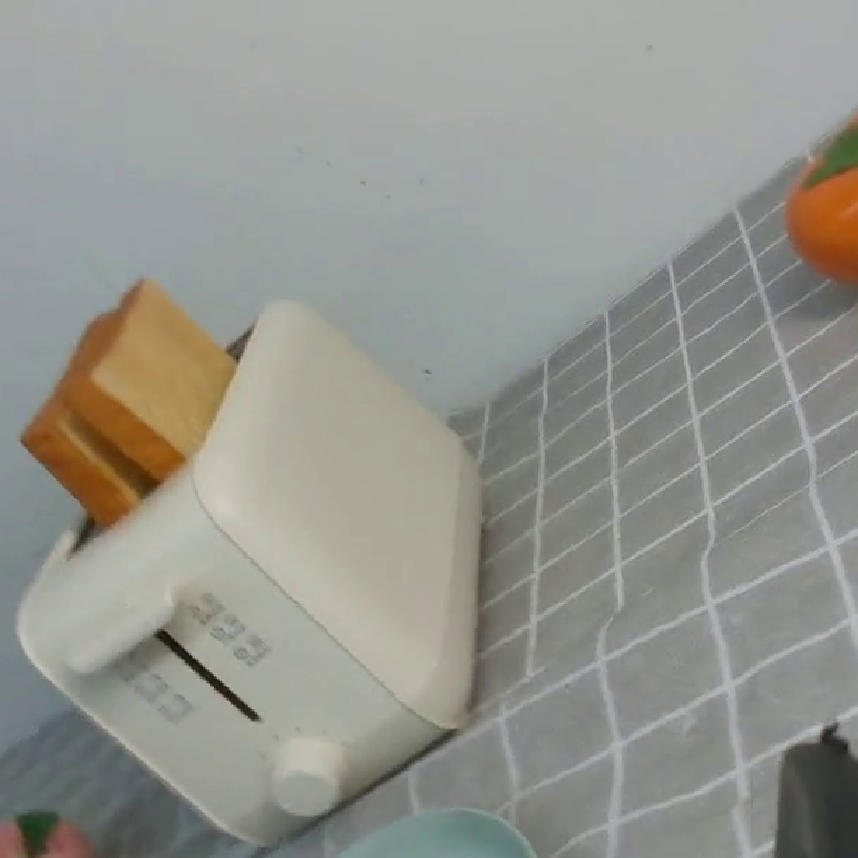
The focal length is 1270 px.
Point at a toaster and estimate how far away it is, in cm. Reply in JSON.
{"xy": [248, 625], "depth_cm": 50.2}
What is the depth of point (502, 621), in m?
0.61
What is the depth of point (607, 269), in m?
0.79
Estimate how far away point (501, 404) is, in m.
0.82
